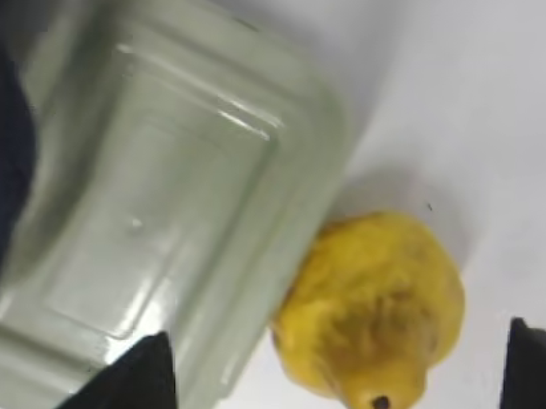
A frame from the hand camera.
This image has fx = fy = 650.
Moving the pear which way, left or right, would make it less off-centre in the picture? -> left
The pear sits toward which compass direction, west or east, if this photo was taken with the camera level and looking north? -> east
